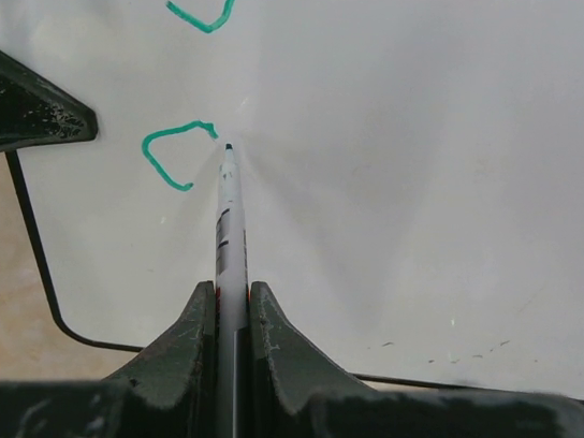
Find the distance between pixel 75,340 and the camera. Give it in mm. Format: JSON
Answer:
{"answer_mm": 301}
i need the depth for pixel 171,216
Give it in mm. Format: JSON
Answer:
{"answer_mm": 219}
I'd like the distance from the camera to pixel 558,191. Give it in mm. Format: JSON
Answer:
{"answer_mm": 207}
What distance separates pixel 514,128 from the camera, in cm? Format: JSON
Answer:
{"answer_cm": 18.9}
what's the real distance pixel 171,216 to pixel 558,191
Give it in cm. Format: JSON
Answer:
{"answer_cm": 17.2}
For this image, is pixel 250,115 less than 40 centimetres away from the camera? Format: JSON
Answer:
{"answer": true}
